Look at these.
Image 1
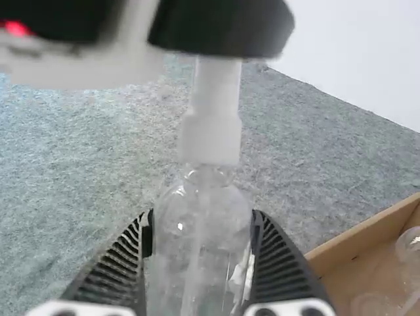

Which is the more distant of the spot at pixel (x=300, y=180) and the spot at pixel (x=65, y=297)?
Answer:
the spot at pixel (x=300, y=180)
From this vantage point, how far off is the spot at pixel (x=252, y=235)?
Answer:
123 millimeters
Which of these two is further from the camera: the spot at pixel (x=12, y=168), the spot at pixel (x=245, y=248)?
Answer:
the spot at pixel (x=12, y=168)
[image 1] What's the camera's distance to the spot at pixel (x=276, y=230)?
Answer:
112 millimeters
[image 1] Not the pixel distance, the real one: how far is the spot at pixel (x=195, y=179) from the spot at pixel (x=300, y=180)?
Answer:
273 millimeters
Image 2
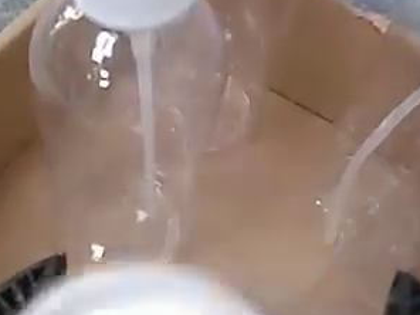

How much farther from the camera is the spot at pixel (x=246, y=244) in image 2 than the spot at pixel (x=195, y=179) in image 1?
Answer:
121 millimeters
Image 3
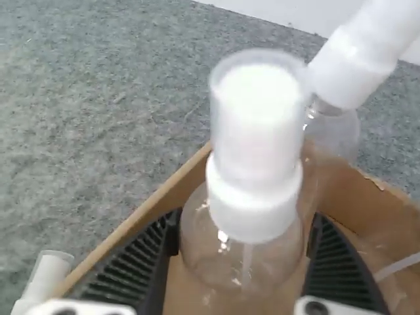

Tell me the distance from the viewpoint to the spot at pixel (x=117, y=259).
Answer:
102 millimeters
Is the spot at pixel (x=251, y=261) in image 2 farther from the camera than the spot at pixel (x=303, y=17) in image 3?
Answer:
no
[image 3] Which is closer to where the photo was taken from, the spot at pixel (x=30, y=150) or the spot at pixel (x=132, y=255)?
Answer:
the spot at pixel (x=132, y=255)
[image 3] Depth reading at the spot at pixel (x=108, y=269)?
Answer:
96 millimeters
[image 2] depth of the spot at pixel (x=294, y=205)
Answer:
244 millimeters
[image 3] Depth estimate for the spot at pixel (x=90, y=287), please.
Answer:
87 millimeters
